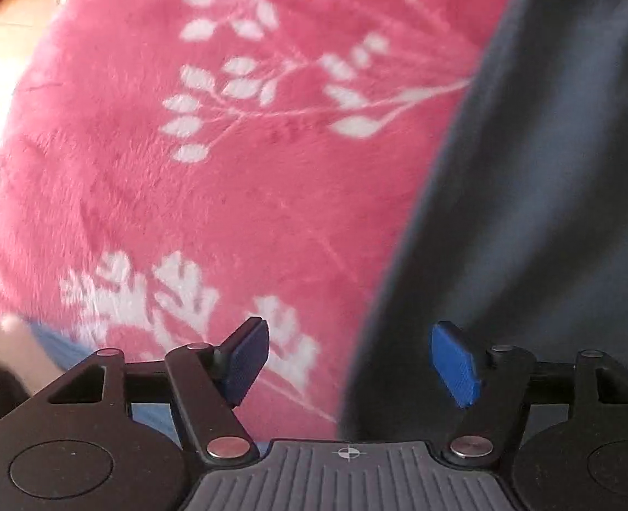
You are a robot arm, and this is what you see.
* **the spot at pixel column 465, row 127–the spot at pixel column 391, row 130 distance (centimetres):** 3.6
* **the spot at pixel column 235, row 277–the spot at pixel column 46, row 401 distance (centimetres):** 12.2
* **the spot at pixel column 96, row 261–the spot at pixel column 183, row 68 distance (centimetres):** 11.0
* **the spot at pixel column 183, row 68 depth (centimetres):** 19.3
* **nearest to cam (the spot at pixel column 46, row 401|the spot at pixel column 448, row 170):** spot at pixel column 46, row 401
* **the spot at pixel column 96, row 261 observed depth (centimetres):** 19.3
